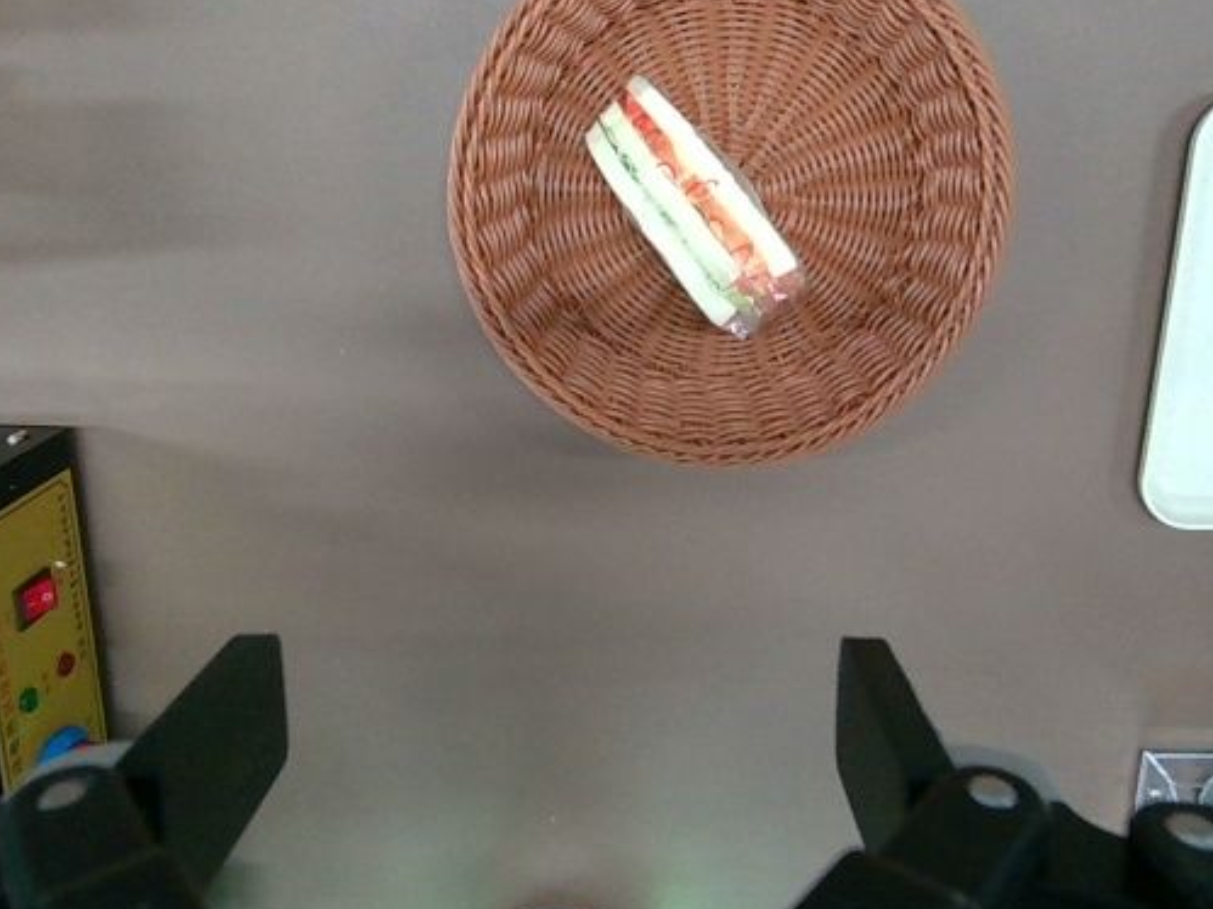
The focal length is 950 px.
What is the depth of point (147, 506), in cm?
60.1
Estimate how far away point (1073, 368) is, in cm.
57.1
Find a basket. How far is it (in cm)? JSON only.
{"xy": [888, 168], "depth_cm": 52.6}
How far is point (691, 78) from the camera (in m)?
0.515
